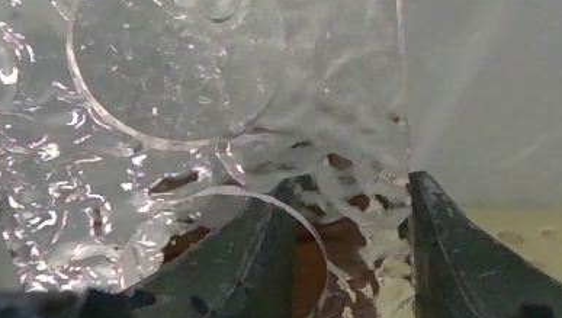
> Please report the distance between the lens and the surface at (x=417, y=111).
7.3 inches
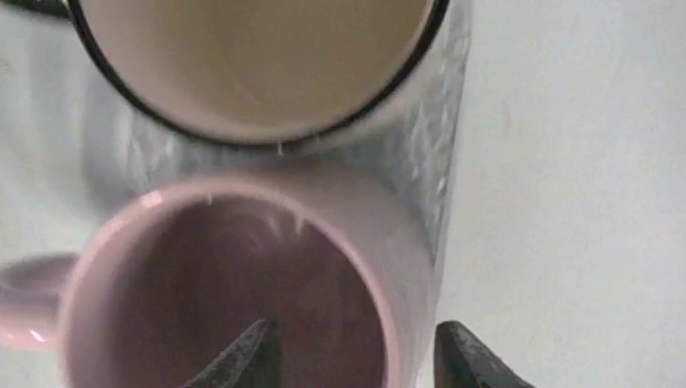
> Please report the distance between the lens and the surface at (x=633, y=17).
9.5 inches
